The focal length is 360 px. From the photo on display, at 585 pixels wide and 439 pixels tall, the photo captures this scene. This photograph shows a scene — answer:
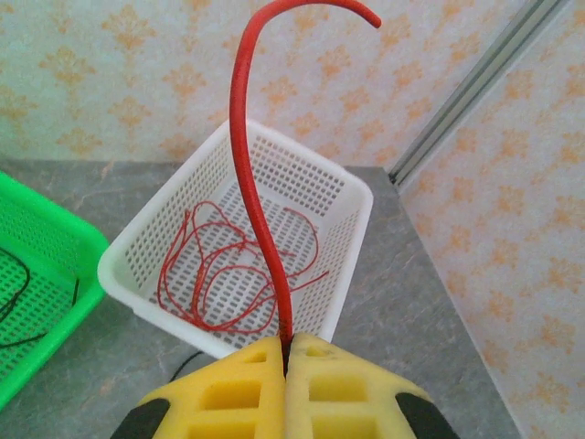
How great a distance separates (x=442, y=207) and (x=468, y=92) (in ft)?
0.733

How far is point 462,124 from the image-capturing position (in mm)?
682

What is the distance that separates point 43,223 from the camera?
40.8 centimetres

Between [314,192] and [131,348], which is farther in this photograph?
[314,192]

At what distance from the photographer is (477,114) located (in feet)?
2.145

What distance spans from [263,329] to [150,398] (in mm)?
447

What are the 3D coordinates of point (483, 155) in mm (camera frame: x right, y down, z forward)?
(354, -117, 649)

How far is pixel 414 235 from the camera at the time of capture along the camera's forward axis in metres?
0.712

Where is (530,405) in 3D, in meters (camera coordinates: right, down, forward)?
(0.401, 0.306, 0.589)

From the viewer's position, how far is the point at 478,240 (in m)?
0.665

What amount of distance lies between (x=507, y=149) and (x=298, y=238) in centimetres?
38.6

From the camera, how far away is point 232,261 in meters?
0.539

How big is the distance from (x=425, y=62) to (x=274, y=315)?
47.2 centimetres

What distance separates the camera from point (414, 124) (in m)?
0.718

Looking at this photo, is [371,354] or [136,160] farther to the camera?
[136,160]

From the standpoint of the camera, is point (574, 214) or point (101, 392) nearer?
point (101, 392)

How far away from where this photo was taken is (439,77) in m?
0.626

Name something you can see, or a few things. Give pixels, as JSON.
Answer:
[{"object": "thin red cable", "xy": [248, 182]}]
